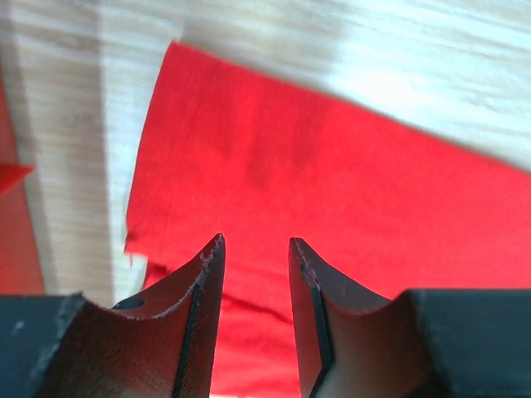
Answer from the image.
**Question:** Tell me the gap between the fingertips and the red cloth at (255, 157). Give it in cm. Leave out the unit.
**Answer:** 4.1

